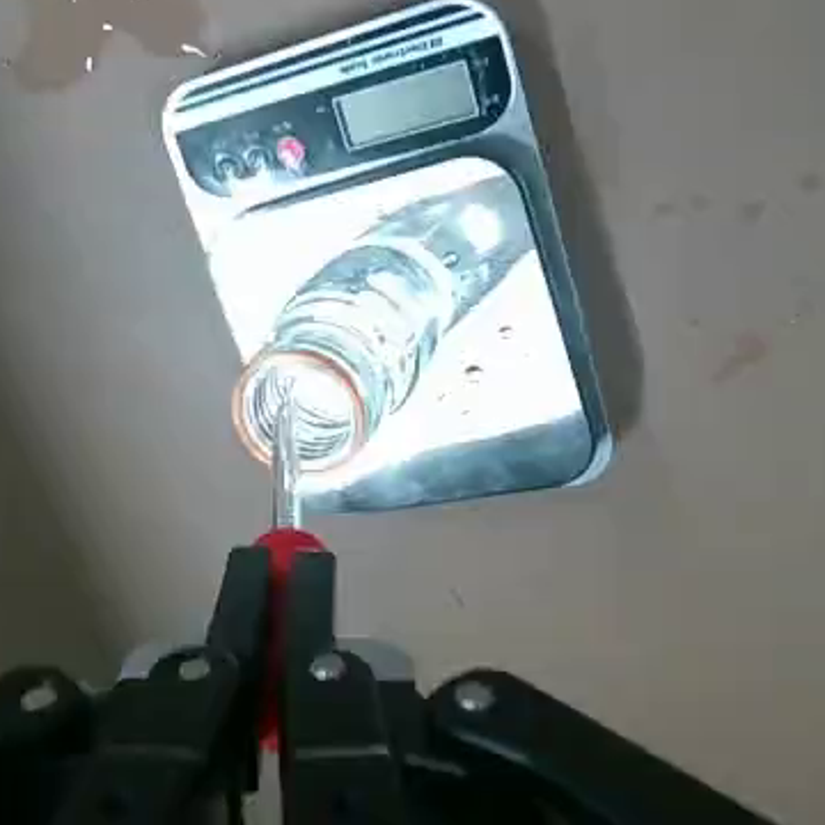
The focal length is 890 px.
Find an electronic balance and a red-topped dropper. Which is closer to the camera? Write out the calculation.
Electronic balance: pixel (390, 253), depth ≈ 33.8 cm
Red-topped dropper: pixel (278, 507), depth ≈ 18.5 cm
Comparison: 18.5 < 33.8
Closer to the camera: red-topped dropper
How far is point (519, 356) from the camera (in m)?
0.345
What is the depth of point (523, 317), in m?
0.340
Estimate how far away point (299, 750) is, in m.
0.087
